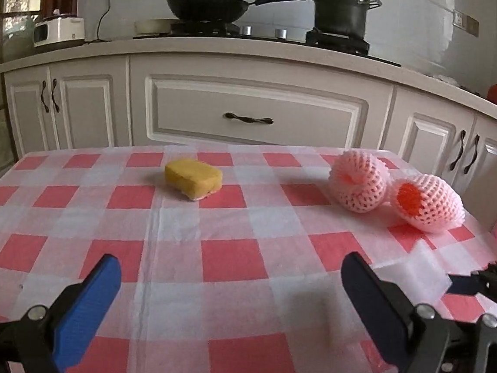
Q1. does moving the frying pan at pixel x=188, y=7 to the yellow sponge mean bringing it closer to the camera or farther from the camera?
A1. Closer

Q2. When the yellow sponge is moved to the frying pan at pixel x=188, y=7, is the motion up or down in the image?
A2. Up

